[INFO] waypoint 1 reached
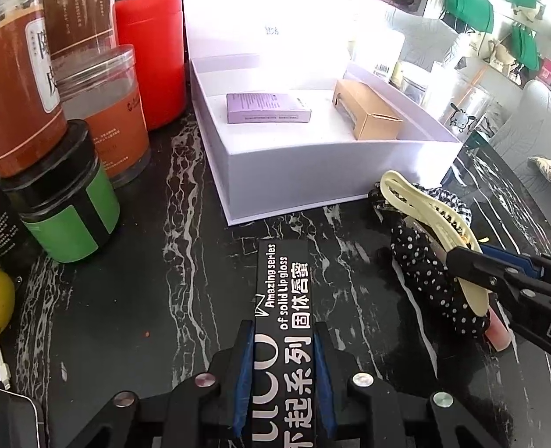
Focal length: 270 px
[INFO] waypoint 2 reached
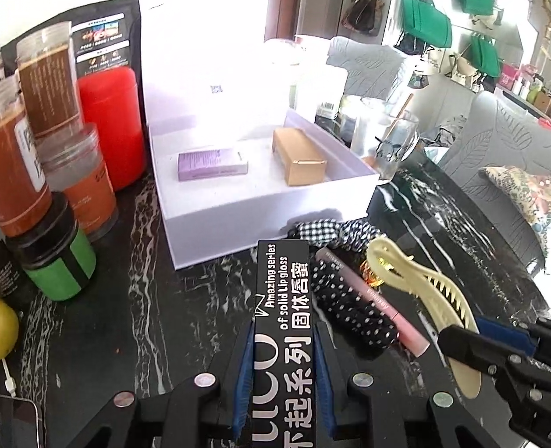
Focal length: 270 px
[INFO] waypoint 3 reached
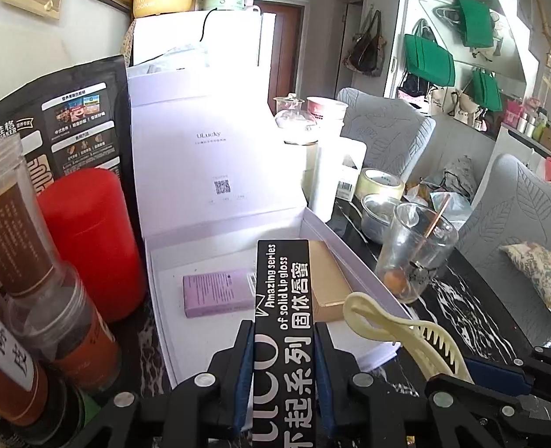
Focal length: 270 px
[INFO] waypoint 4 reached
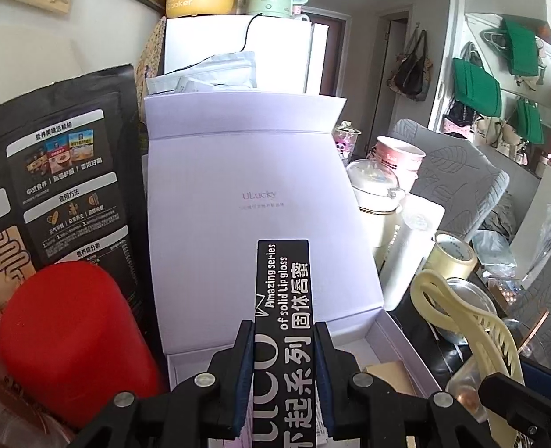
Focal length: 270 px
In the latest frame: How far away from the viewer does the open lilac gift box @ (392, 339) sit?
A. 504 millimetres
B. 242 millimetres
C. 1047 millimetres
B
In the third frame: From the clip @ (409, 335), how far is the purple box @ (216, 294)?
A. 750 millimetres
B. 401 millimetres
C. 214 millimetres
C
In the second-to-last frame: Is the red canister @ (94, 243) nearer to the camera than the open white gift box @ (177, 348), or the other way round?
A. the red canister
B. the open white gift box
A
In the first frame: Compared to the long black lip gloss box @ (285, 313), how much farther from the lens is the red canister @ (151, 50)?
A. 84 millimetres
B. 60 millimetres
A
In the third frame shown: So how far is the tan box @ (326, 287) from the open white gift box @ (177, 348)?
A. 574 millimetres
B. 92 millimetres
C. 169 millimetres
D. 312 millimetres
C
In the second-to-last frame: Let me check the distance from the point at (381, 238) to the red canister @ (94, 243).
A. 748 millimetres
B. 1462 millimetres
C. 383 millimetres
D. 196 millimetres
C
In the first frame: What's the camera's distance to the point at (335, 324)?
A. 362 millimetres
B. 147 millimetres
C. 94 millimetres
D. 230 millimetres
B
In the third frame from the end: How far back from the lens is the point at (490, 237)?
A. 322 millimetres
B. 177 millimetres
A
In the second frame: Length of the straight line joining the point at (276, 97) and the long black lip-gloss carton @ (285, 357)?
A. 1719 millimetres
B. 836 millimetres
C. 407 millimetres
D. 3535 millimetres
C
